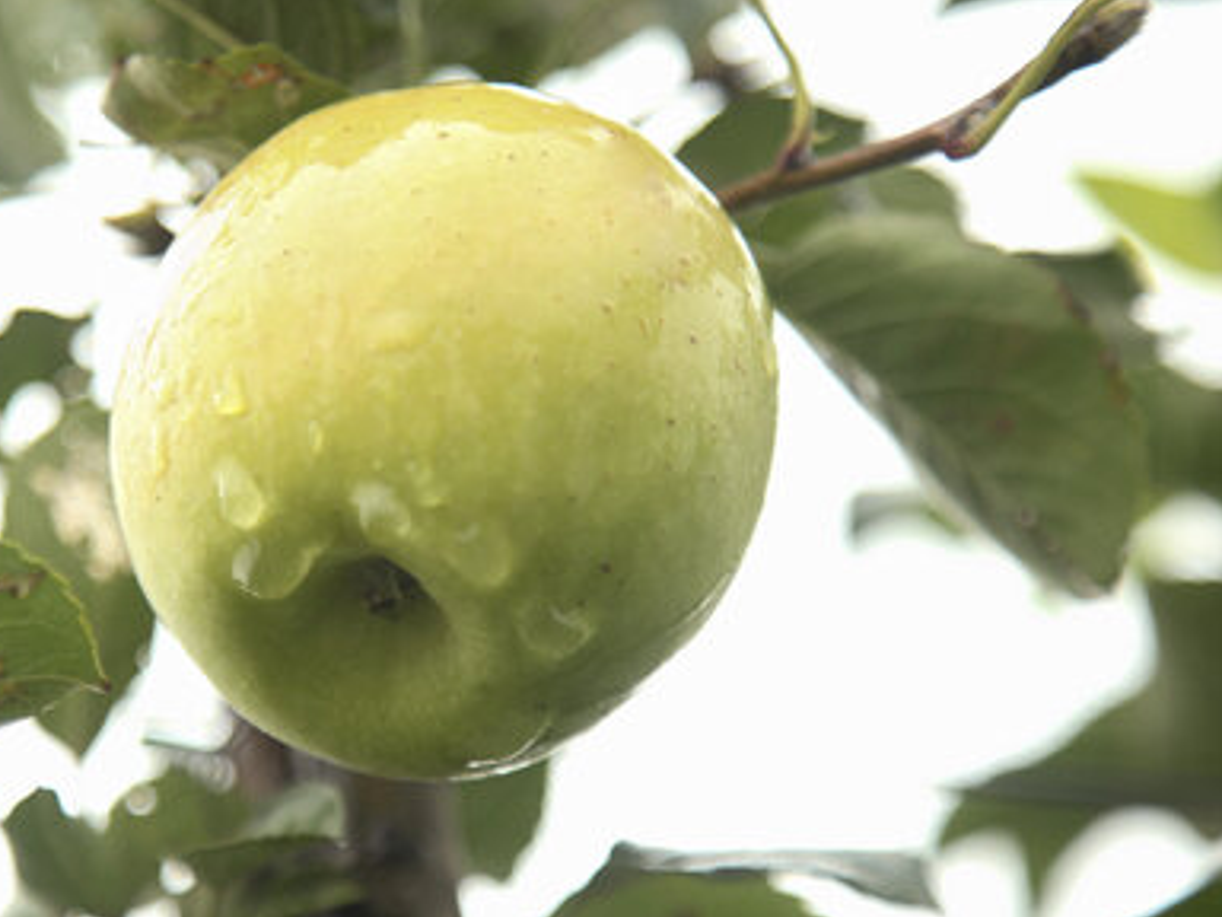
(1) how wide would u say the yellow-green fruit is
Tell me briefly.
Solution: About 7.6cm, judging by the image.
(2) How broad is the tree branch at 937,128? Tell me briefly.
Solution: 0.5cm, roughly.
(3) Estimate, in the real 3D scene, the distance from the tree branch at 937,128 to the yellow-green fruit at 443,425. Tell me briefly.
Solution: Around 8.3cm, point to point.
